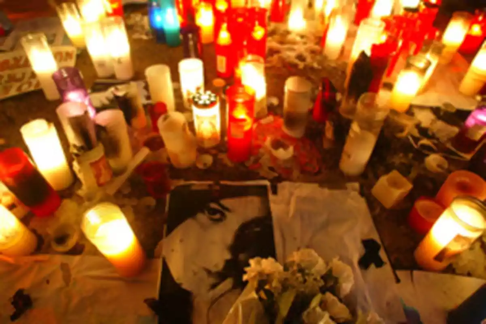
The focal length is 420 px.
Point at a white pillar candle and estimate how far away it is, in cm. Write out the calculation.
Pixel: (114, 238)
Endpoints: (92, 207), (138, 272)
Apparent size = √((138 − 92)² + (272 − 207)²) = 80 px
Physical size ≈ 13.3 cm
Distance = focal length × physical size / apparent size = 420 × 13.3 / 80 = 69.8 cm
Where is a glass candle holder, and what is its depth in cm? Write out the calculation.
Pixel: (362, 134)
Endpoints: (349, 175), (376, 94)
Apparent size = √((376 − 349)² + (175 − 94)²) = 85 px
Physical size ≈ 18.2 cm
Distance = focal length × physical size / apparent size = 420 × 18.2 / 85 = 89.9 cm
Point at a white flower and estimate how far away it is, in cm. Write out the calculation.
Pixel: (342, 276)
Endpoints: (336, 257), (347, 294)
Apparent size = √((347 − 336)² + (294 − 257)²) = 39 px
Physical size ≈ 5.2 cm
Distance = focal length × physical size / apparent size = 420 × 5.2 / 39 = 56.0 cm
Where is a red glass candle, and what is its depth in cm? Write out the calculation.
Pixel: (239, 122)
Endpoints: (238, 162), (240, 86)
Apparent size = √((240 − 238)² + (162 − 86)²) = 76 px
Physical size ≈ 16.2 cm
Distance = focal length × physical size / apparent size = 420 × 16.2 / 76 = 89.5 cm
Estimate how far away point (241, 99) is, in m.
0.875
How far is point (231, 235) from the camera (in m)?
0.835
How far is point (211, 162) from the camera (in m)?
0.983
